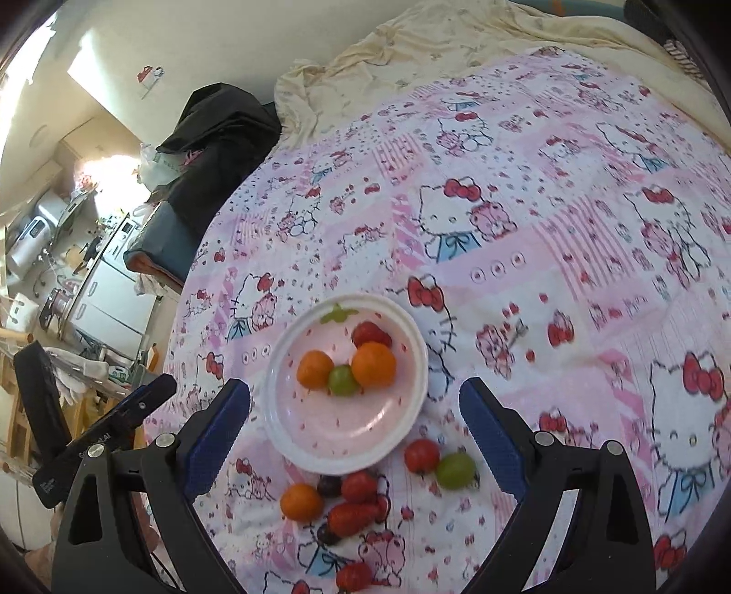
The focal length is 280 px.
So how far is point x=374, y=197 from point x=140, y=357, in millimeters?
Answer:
About 2471 millimeters.
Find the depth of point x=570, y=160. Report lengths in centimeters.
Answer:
About 24.4 centimeters.
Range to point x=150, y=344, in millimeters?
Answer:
About 2001 millimeters.
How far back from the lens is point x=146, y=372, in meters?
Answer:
About 1.266 meters.
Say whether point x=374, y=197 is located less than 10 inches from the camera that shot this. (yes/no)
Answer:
No.
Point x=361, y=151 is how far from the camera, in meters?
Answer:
About 0.513 meters.
